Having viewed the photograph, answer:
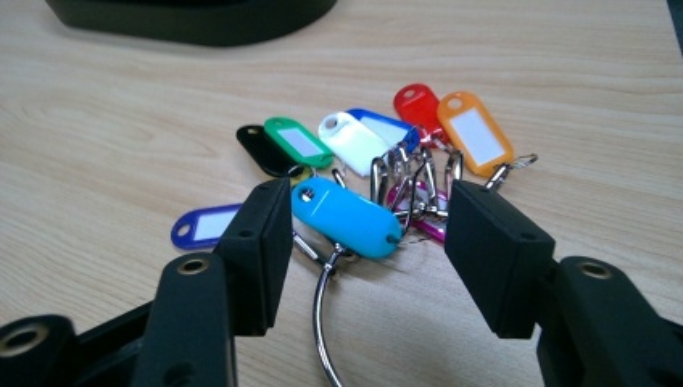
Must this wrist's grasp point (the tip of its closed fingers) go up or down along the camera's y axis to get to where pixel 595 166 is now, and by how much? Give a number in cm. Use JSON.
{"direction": "up", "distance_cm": 1.9}

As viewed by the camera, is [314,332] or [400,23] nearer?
[314,332]

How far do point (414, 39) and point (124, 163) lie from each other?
200 millimetres

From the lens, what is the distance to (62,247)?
167 mm

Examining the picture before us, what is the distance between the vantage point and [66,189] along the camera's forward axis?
0.190 m

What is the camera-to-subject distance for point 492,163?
16.3cm

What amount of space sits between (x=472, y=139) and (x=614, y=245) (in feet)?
0.235

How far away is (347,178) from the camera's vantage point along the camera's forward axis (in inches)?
6.78

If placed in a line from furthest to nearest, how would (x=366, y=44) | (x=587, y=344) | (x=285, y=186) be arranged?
1. (x=366, y=44)
2. (x=285, y=186)
3. (x=587, y=344)

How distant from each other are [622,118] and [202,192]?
0.217 meters

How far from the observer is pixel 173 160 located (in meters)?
0.194

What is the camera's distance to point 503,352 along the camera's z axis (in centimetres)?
12.0

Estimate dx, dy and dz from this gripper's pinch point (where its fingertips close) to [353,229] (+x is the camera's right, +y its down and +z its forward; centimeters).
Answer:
(-0.4, 0.8, 2.6)

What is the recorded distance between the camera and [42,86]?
25.9 centimetres

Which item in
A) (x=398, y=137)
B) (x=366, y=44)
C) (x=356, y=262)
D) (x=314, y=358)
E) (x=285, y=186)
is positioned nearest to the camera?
(x=285, y=186)

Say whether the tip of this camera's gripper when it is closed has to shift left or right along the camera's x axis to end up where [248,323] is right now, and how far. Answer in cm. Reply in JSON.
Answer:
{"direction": "left", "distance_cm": 2.9}

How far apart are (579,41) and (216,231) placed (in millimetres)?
244

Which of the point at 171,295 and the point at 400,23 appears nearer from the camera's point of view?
the point at 171,295

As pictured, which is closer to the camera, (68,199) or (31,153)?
(68,199)

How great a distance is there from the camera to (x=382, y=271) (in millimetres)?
143

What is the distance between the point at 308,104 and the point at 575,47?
0.170 m

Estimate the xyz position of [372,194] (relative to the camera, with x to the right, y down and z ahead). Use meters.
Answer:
(0.014, 0.000, 0.158)

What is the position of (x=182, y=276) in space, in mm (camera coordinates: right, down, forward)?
(-30, 16, 65)

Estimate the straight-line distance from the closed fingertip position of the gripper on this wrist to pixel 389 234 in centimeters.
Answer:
3.0

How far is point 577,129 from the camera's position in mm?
176

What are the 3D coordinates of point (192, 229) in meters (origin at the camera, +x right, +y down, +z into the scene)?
(-0.068, 0.017, 0.160)

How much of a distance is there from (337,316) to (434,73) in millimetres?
157
